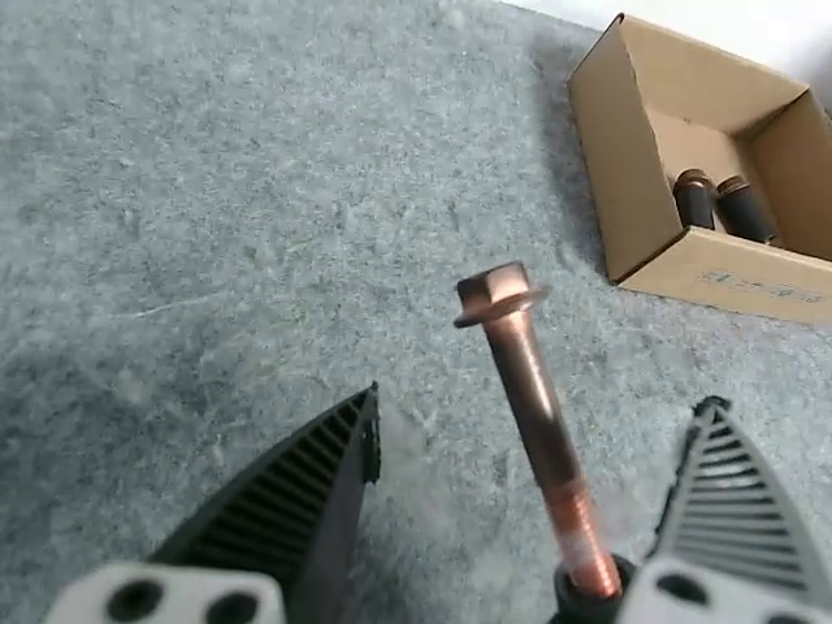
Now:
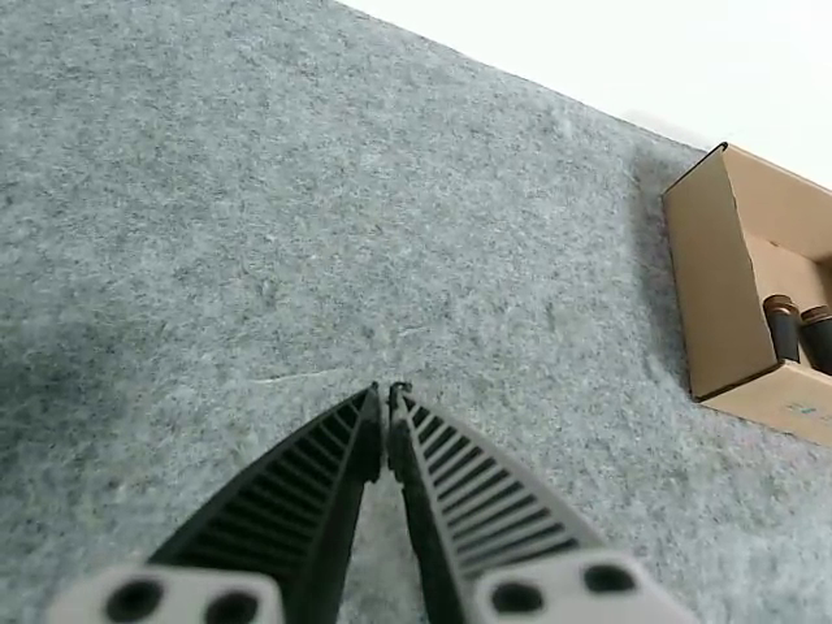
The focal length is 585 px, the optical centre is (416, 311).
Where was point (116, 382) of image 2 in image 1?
out of view
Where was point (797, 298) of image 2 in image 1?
[712, 171]
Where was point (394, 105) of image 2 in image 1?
[261, 10]
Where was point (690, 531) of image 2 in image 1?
[612, 409]
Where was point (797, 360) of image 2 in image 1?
[710, 228]
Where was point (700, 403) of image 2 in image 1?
[617, 286]
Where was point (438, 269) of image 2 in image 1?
[326, 179]
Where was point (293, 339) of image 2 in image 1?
[165, 268]
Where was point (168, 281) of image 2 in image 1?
[11, 221]
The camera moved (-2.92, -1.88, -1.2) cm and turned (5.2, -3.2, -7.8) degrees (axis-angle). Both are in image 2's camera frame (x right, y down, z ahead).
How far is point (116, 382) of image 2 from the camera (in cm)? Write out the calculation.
Match in image 1: out of view, so can't triangulate
Depth ~ 20.1 cm
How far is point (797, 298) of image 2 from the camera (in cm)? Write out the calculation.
Match in image 1: (712, 171)
Lens distortion: small
With the camera's turn undone = (712, 171) rotated by (-5.2, 3.2, 7.8) degrees = (763, 267)
Disparity in x = 763 - 797 = -34 px
Pixels from centre = 763 - 416 = 347 px
Depth = (focal length * move right - pixels from centre * move ahead) / disparity = (585 * (-2.92) - 347 * (-1.2)) / (-34) = (-1708.2 - (-416.4)) / (-34) = -1291.8 / (-34) = 38.0 cm
